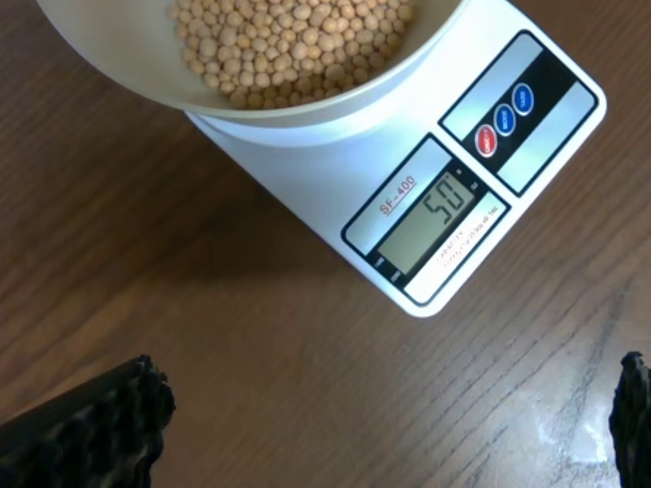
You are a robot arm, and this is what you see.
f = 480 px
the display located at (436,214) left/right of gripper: Right
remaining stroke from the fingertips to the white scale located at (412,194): 14.9 centimeters
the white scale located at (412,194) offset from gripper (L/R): 0.8 centimeters right
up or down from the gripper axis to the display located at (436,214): Down
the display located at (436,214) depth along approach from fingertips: 14.5 centimeters
